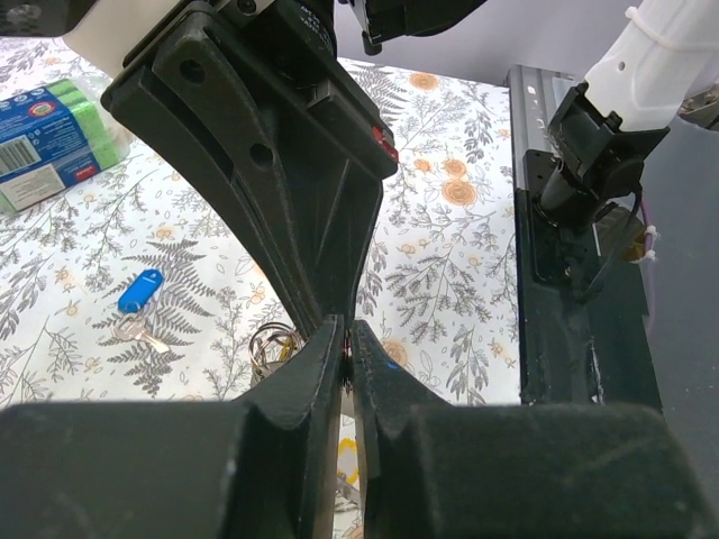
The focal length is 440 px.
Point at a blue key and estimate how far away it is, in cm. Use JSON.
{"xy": [148, 281], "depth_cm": 40.5}
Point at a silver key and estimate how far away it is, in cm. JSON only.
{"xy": [130, 328], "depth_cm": 37.9}
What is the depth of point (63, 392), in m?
0.34
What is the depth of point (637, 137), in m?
0.36
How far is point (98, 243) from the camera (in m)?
0.43
